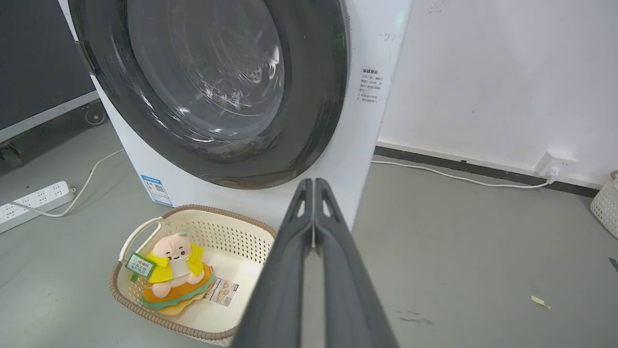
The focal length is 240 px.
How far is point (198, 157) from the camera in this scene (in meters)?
0.485

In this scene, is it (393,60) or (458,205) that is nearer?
(393,60)

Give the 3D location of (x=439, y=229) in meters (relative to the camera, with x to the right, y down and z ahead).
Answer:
(0.413, 0.178, 0.738)

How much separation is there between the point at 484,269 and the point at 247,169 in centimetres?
68.3

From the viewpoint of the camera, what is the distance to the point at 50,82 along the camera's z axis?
0.890 m

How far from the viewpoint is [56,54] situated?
0.878m

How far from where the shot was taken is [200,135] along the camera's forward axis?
0.490 m

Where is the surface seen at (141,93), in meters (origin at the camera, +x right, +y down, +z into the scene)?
(-0.323, -0.155, 0.455)

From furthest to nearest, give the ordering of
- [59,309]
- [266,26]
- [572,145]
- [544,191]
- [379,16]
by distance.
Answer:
[544,191] > [572,145] > [59,309] > [266,26] > [379,16]

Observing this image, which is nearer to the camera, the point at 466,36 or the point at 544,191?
the point at 466,36

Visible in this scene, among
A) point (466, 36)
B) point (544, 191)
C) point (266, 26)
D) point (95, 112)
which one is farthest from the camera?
point (95, 112)

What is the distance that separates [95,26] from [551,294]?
1.168 metres

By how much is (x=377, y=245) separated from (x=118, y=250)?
0.724m

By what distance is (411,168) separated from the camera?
0.964 metres

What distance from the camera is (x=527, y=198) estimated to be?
0.845 metres

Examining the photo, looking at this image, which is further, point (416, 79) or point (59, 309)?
point (416, 79)

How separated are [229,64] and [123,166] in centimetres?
76.9

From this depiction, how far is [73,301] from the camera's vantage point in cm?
53.1

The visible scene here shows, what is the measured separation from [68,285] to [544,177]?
153.0cm

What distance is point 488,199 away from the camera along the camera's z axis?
0.840 metres

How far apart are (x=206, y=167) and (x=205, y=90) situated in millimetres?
160

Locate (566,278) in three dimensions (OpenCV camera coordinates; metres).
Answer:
(0.718, 0.294, 0.612)

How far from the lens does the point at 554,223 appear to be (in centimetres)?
76.1
